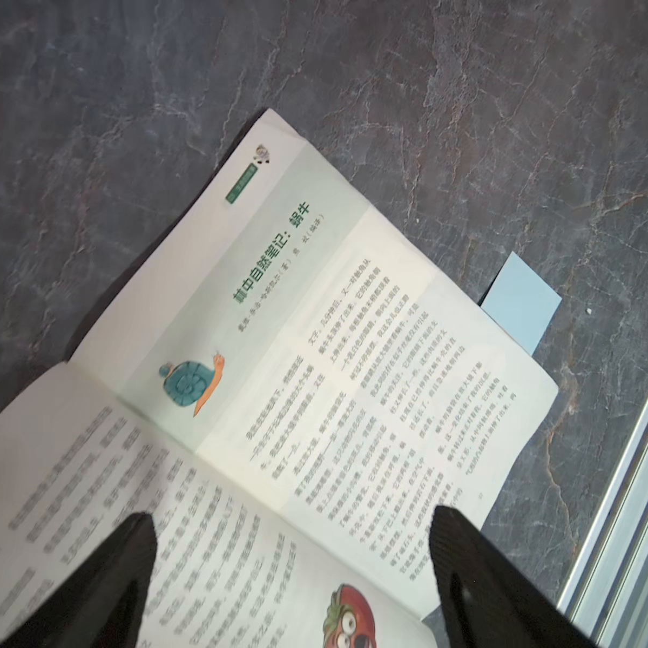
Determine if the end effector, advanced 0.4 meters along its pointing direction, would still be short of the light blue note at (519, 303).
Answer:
Nope
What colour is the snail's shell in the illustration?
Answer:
The snail's shell is teal blue.
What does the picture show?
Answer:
The picture shows an open, illustrated Chinese publication on a dark veined surface, seen from above between two dark gripper fingers.
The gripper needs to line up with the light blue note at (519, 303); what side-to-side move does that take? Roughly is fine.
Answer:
Maybe 0.16 meters right.
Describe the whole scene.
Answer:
An open book or magazine with Chinese text lies on a dark grey, marble-like surface, with a light blue piece of paper sticking out from under its right-hand page. The pages have cartoon illustrations, including a snail and a red character with big eyes. Two dark gripper fingers reach in from the bottom, and a ridged metallic strip runs along the lower right edge.
